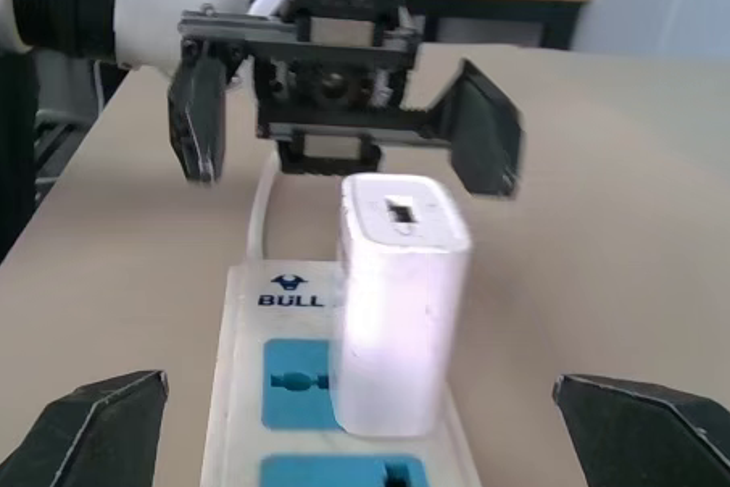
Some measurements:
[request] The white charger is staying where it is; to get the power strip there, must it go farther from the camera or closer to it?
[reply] closer
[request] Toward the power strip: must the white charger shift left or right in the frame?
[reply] left
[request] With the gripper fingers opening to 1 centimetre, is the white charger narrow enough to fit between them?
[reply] No
